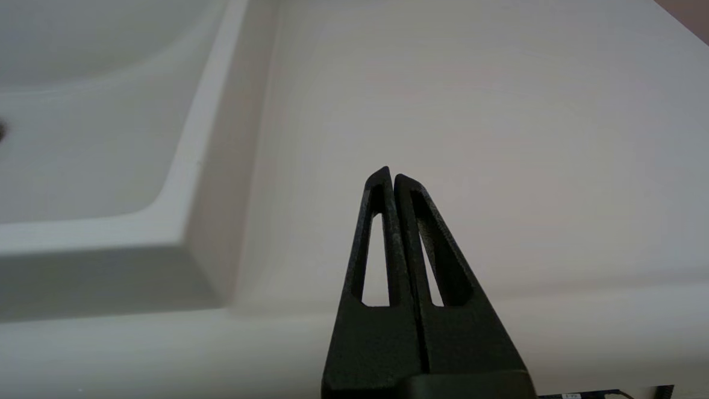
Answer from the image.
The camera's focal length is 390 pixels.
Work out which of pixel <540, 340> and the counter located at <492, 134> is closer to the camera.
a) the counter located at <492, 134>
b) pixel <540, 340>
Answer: b
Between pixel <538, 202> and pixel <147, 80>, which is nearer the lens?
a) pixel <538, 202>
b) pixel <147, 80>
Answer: a
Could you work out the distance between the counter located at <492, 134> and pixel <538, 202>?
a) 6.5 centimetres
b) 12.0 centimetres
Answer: a
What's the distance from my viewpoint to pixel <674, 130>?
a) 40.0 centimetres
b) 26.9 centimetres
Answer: b
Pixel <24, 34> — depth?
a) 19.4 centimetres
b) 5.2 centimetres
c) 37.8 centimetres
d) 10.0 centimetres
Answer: c
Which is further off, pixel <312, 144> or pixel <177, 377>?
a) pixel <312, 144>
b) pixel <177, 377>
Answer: a
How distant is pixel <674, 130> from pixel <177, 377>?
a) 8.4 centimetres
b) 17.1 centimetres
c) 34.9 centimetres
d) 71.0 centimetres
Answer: c
